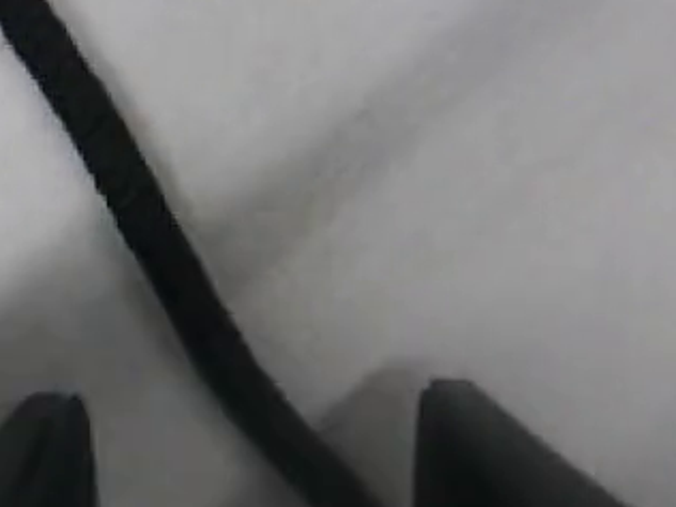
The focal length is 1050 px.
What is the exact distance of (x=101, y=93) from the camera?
11.3 cm

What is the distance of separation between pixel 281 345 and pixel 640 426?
45mm

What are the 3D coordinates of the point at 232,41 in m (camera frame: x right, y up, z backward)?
(-0.012, 0.023, -0.115)

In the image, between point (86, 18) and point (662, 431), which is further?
point (662, 431)

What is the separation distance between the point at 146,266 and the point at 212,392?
1.7 centimetres

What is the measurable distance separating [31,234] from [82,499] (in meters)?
0.03

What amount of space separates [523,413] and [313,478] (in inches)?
1.04

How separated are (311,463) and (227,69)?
48mm

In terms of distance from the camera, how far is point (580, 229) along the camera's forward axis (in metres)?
0.12

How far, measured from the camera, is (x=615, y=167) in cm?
12.4

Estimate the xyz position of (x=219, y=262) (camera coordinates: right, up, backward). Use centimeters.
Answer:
(-1.4, -0.1, -12.1)

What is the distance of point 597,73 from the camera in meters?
0.12

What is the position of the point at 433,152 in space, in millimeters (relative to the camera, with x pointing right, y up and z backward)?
(11, 11, -121)

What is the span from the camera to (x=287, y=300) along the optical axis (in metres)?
0.12

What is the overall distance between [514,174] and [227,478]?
0.05 metres

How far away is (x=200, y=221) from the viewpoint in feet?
0.39

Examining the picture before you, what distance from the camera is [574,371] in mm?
129

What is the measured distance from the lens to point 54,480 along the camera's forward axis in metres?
0.10

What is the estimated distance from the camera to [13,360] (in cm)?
12.0
